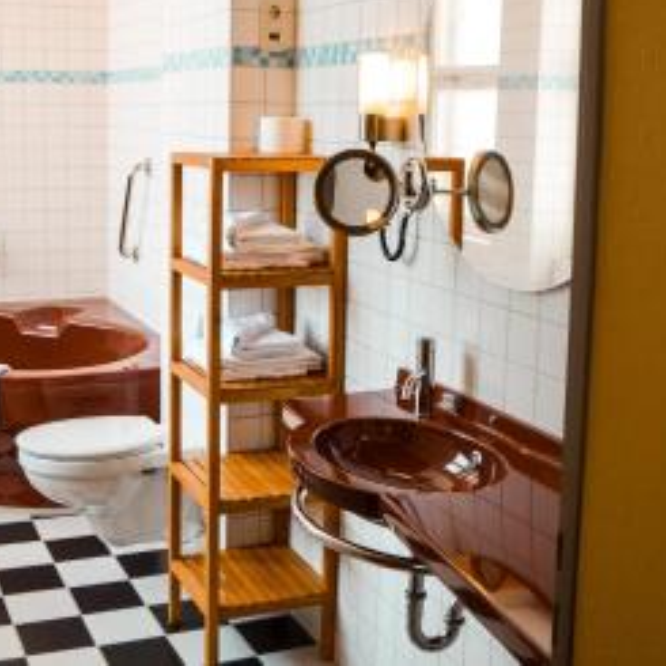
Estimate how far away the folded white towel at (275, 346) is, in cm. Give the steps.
Endpoints: (227, 354), (309, 349)
Actual span ≈ 21.5 cm
Span in pixels = √((309 − 227)² + (354 − 349)²) = 82 px
Focal length ≈ 1020 px
Depth = focal length × actual span ÷ span in pixels = 1020 × 21.5 ÷ 82 = 267.4 cm
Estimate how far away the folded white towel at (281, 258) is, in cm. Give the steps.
Endpoints: (223, 262), (326, 254)
Actual span ≈ 26.6 cm
Span in pixels = √((326 − 223)² + (262 − 254)²) = 103 px
Depth = focal length × actual span ÷ span in pixels = 1020 × 26.6 ÷ 103 = 263.4 cm
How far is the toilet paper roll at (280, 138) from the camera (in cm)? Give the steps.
Endpoints: (256, 135), (311, 135)
Actual span ≈ 14.8 cm
Span in pixels = 311 − 256 = 55 px
Depth = focal length × actual span ÷ span in pixels = 1020 × 14.8 ÷ 55 = 274.5 cm
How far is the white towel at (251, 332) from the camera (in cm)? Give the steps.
Endpoints: (226, 340), (275, 323)
Actual span ≈ 13.7 cm
Span in pixels = √((275 − 226)² + (340 − 323)²) = 52 px
Depth = focal length × actual span ÷ span in pixels = 1020 × 13.7 ÷ 52 = 268.7 cm
